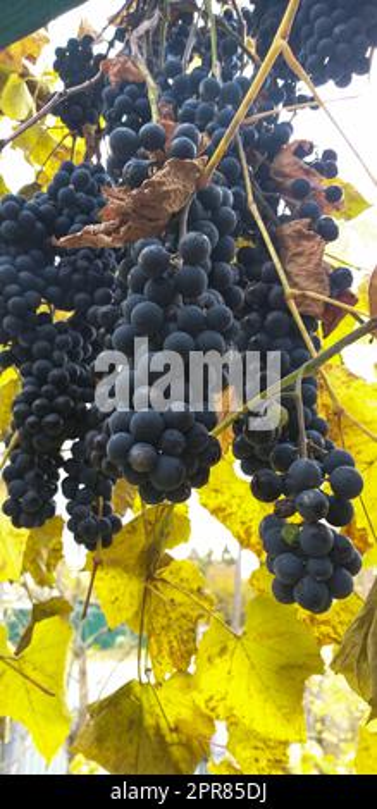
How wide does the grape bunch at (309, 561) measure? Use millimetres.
63
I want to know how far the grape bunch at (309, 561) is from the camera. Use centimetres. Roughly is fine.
68
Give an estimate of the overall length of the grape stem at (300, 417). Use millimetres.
47
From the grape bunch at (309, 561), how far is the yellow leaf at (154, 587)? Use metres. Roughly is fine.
0.36
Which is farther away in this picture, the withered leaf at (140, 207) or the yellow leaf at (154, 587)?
yellow leaf
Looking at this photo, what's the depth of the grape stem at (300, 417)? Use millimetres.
705
